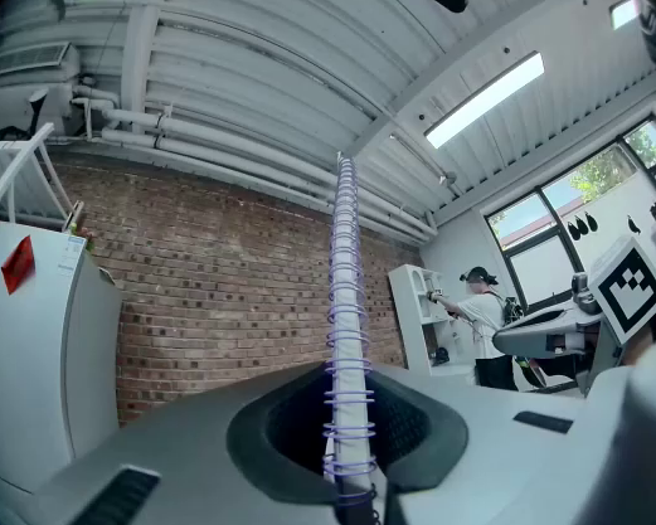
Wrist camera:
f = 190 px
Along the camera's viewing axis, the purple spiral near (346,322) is 99 millimetres out.
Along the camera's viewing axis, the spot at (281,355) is 1178 millimetres out.
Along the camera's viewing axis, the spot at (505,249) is 2014 millimetres out.
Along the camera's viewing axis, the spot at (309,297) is 1483 millimetres out.
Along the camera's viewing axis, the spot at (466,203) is 2326 millimetres out.
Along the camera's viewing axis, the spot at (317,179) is 1678 millimetres out.
